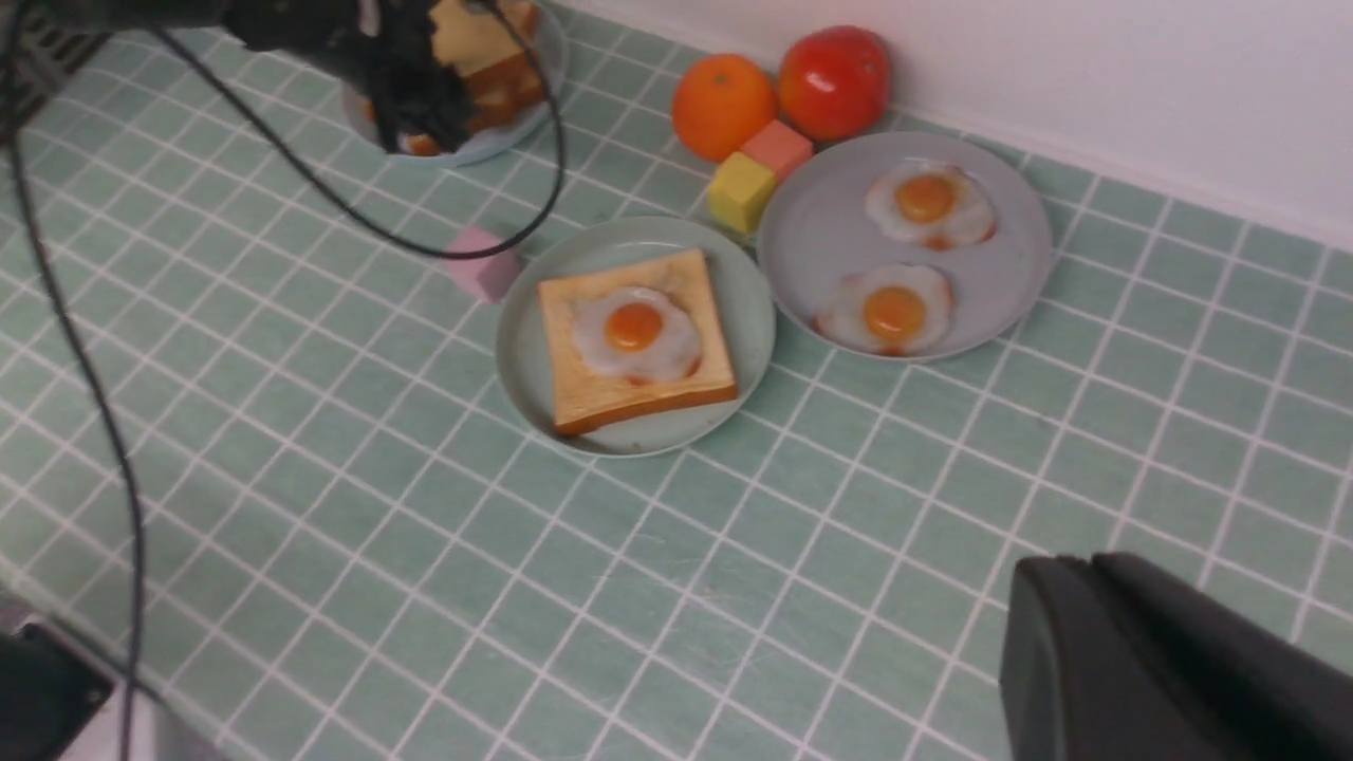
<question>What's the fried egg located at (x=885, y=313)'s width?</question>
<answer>8.4 centimeters</answer>
